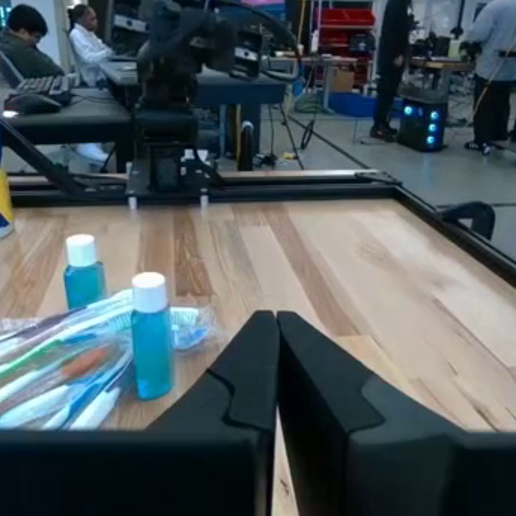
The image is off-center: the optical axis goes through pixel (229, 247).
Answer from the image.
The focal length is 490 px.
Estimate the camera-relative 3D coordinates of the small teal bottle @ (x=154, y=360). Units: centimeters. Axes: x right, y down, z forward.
(-5.3, 7.9, 34.6)

